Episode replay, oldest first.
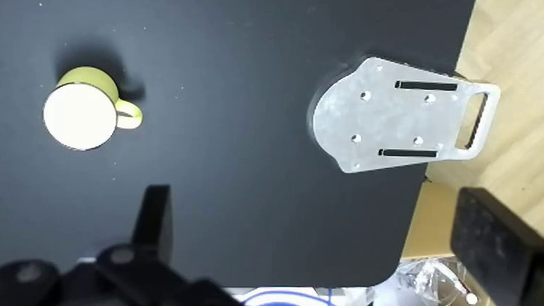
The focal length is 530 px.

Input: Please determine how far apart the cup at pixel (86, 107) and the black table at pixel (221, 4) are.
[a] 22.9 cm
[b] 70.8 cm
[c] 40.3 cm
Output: a
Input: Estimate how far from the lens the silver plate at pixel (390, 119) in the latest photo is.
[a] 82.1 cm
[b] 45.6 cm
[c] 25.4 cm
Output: a
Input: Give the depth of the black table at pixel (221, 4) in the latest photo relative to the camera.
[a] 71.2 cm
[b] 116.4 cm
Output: a
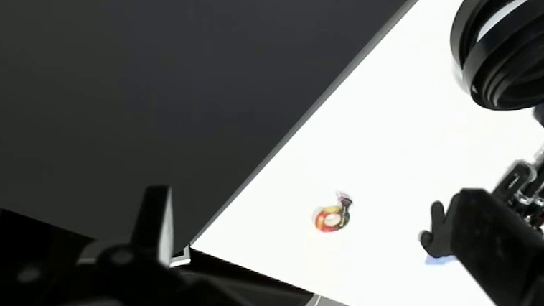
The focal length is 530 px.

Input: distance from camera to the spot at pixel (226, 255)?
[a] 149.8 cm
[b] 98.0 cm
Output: b
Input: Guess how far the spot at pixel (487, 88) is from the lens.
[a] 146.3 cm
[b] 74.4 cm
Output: b
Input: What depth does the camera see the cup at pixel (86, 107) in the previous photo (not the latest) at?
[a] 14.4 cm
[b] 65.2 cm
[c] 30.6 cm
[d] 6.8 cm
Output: b
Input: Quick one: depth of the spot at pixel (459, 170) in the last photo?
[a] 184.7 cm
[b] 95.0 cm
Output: b
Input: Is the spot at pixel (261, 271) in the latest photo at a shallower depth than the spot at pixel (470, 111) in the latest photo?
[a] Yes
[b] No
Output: b
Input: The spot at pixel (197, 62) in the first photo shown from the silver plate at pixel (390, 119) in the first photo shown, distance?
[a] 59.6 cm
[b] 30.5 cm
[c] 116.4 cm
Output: b
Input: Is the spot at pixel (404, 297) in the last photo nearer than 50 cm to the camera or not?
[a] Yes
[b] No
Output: b
